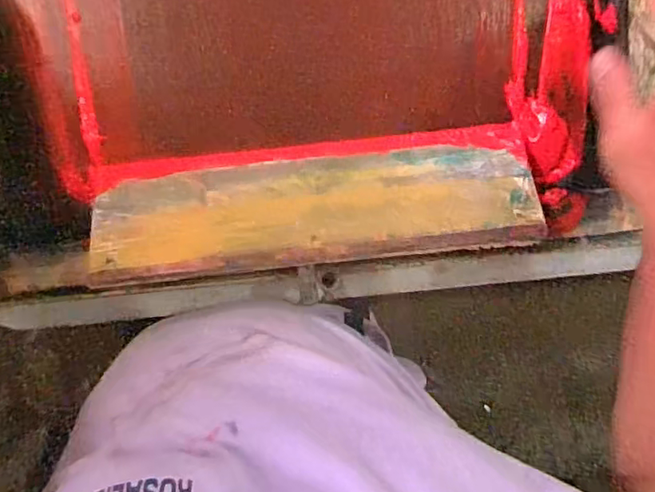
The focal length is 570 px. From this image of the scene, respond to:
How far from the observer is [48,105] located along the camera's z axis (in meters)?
0.520

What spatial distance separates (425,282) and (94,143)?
1.112 feet

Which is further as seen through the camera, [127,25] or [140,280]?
[127,25]

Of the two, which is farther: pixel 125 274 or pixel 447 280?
pixel 447 280

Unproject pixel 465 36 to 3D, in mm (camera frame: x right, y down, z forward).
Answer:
(130, -197, 535)

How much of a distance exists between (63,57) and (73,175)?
0.347 feet

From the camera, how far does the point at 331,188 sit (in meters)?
0.499

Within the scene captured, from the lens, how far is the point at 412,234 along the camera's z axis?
0.483 m

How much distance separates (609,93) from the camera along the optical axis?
404mm

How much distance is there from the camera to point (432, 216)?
19.14 inches

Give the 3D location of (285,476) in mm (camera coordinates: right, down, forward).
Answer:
(-23, 129, 317)

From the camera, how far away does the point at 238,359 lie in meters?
0.425

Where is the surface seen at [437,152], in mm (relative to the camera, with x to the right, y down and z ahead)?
(99, -85, 514)

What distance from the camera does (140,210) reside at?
0.502 metres

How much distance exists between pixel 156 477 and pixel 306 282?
0.249m

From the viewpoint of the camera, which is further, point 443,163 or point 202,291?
point 202,291

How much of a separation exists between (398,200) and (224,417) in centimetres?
23.2

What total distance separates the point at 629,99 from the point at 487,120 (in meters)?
0.157

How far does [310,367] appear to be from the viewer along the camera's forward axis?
416 millimetres

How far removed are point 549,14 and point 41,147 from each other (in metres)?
0.478

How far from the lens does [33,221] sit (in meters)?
0.527
